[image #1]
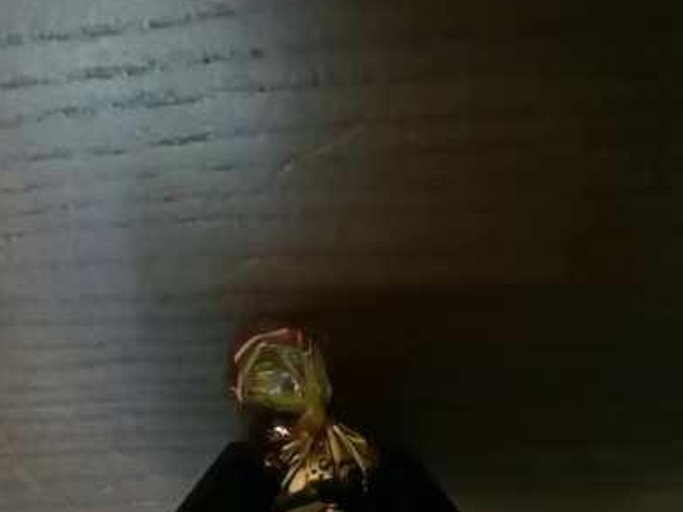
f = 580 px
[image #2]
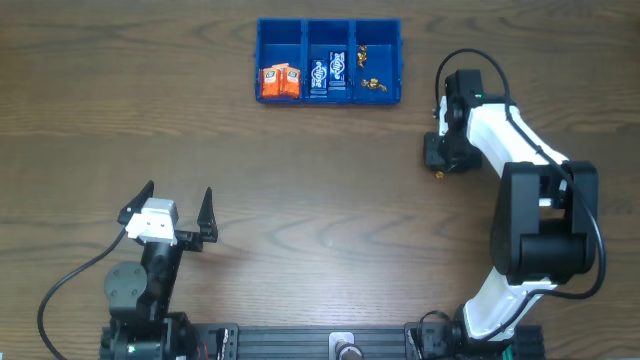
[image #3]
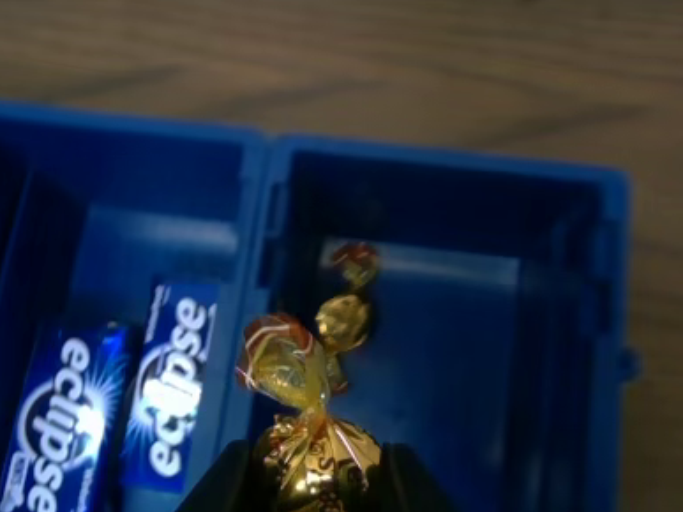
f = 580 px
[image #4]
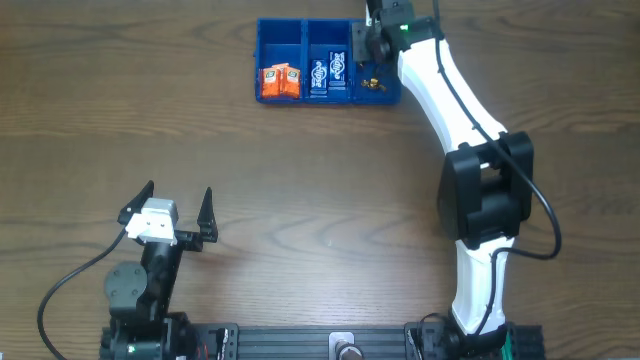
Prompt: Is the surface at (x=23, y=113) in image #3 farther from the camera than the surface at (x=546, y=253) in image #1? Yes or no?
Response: Yes

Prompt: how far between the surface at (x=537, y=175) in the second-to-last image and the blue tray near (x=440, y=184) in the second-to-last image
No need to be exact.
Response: 3 cm

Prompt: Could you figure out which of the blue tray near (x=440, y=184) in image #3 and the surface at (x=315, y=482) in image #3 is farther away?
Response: The blue tray near (x=440, y=184) in image #3

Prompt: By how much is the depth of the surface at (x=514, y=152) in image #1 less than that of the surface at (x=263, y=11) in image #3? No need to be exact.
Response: 19 cm

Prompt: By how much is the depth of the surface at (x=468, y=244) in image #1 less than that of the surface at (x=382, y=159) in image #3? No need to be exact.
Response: 8 cm

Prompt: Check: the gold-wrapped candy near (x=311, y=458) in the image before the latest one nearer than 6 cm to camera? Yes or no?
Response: No

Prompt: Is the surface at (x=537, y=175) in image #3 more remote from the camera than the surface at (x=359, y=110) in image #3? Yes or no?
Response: No

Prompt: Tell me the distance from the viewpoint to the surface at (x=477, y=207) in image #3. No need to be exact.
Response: 19 cm

